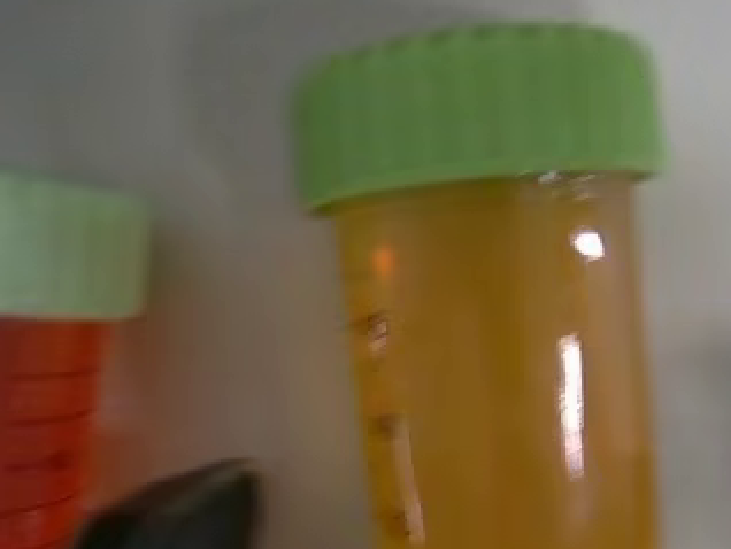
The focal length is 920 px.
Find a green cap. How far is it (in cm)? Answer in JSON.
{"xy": [527, 97], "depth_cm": 8.1}
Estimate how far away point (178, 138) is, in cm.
10.2
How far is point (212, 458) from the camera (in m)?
0.105
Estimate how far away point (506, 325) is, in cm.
8.5
